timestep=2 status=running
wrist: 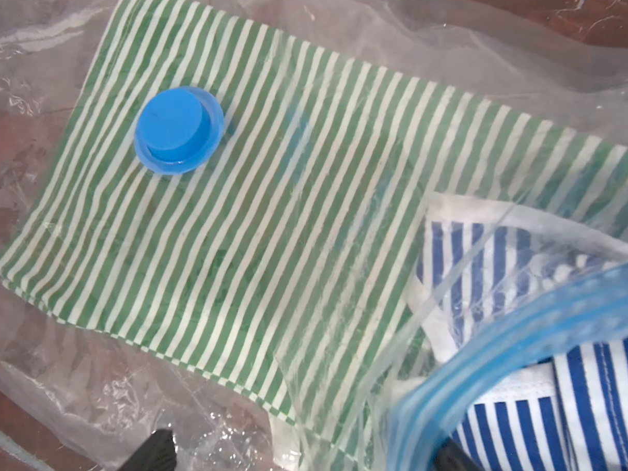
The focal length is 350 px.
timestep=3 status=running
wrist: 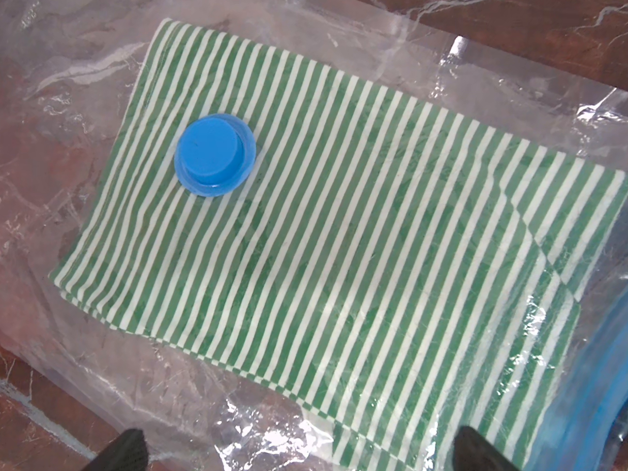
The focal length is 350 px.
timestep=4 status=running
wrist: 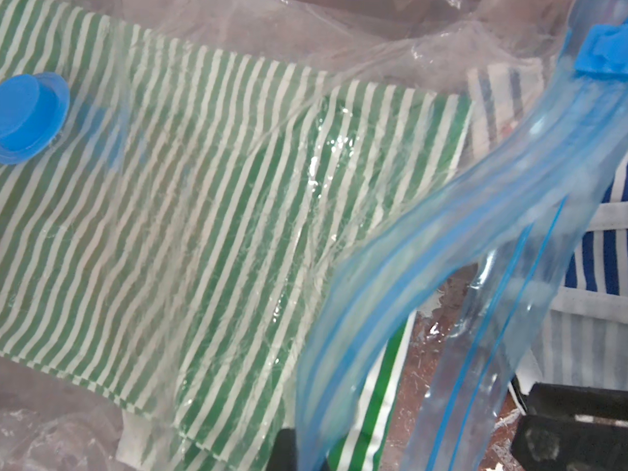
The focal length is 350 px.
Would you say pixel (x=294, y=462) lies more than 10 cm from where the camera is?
No.
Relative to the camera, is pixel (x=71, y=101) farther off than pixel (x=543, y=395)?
Yes.
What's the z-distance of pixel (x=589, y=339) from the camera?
18.1 cm.
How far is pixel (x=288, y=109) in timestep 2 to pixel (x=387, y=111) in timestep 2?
5.9 cm.
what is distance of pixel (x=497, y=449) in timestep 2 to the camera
16.1 cm.
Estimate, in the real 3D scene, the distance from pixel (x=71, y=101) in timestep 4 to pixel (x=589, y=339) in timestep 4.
30.6 cm.
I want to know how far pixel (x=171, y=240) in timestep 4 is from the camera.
18.3 cm.
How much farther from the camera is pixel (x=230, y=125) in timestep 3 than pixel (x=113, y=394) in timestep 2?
3.4 cm.
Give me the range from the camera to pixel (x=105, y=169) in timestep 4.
19.0 cm.
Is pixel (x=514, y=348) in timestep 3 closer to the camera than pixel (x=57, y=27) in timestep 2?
Yes.
